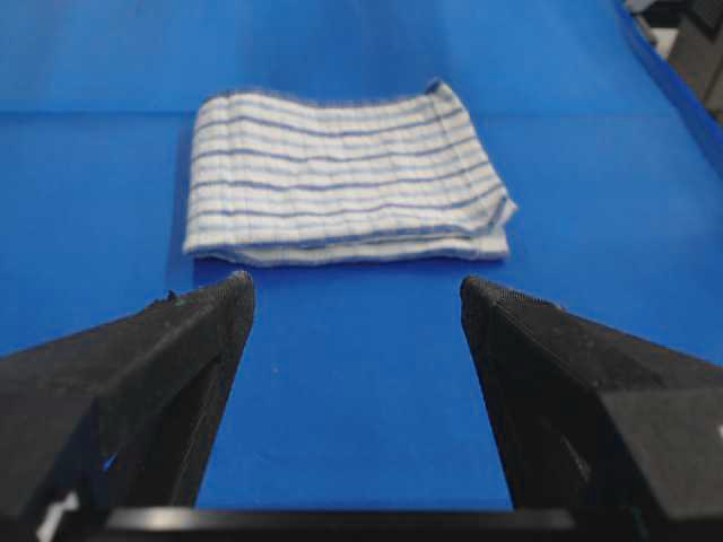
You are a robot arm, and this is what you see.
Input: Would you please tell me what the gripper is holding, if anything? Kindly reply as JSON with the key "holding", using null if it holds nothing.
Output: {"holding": null}
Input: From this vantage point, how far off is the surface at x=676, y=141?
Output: 50.1 cm
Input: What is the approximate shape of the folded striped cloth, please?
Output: Roughly rectangular
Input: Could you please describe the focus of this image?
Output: Slightly soft and blurry
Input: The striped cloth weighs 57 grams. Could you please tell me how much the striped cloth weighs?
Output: The striped cloth weighs 57 grams.
